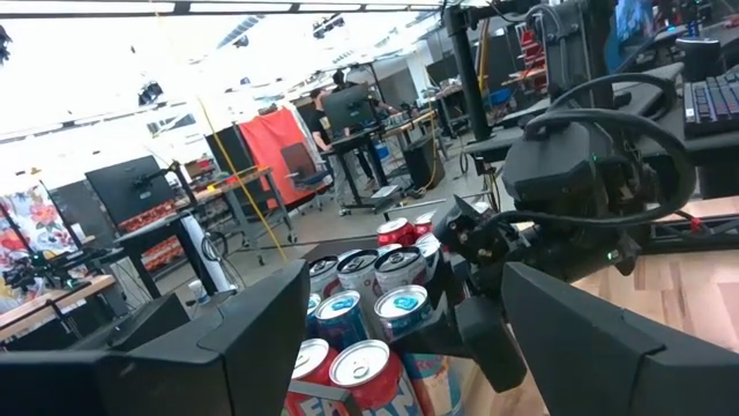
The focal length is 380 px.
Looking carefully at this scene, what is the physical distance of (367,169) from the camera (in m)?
5.034

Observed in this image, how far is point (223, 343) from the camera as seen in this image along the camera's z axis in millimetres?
60

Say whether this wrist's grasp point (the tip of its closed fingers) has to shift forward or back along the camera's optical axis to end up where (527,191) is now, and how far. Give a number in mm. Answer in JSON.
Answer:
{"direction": "forward", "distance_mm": 155}

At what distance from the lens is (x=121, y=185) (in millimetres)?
2833

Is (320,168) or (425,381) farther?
(320,168)

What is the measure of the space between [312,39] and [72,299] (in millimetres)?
4347

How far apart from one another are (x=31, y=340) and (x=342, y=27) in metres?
4.816

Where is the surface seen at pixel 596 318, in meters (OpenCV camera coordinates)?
(0.042, 0.020, 0.069)

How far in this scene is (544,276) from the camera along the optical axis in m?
0.093

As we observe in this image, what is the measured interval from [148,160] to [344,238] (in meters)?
1.938

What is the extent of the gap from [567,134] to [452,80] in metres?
5.626

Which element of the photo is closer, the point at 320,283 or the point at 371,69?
the point at 320,283

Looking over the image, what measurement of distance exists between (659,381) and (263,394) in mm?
68

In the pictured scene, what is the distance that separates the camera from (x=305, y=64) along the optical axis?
5.344 m

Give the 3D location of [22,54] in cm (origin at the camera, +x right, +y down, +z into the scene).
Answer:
(-332.0, -148.4, 351.7)

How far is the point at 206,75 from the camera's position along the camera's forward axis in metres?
5.037

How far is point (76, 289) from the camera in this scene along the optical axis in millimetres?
2323

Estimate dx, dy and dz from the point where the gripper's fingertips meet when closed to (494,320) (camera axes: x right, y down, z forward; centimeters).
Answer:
(7.3, 5.5, 14.3)

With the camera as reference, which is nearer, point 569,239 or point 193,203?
point 569,239

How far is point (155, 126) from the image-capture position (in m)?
4.794

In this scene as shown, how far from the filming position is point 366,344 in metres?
0.335

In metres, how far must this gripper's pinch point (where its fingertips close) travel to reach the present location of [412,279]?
0.284

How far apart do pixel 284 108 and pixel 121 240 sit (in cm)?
318.5

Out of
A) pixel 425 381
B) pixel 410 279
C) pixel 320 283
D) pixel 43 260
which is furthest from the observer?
pixel 43 260

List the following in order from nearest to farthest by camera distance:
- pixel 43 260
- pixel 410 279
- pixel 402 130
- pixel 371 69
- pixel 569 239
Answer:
1. pixel 569 239
2. pixel 410 279
3. pixel 43 260
4. pixel 402 130
5. pixel 371 69

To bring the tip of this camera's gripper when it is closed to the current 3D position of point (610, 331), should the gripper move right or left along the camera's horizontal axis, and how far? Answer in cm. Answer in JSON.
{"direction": "right", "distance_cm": 3.2}

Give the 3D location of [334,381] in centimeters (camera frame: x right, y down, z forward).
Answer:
(-3.1, 13.7, 30.1)
